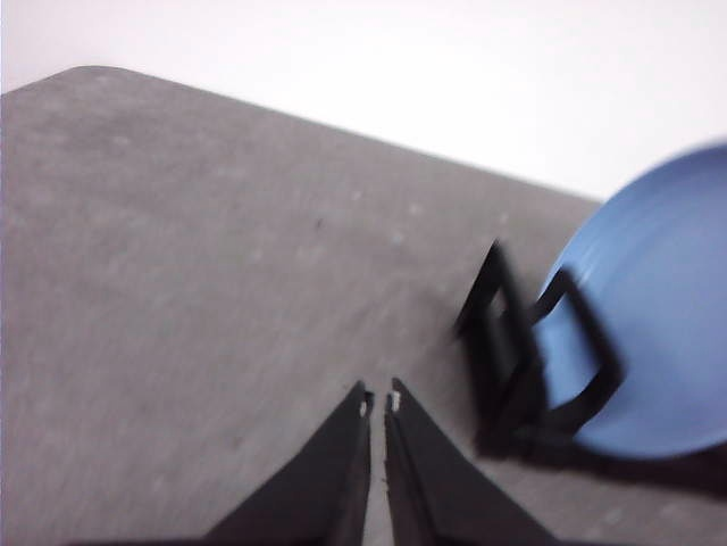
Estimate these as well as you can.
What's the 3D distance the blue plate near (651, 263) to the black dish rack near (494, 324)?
11.8 centimetres
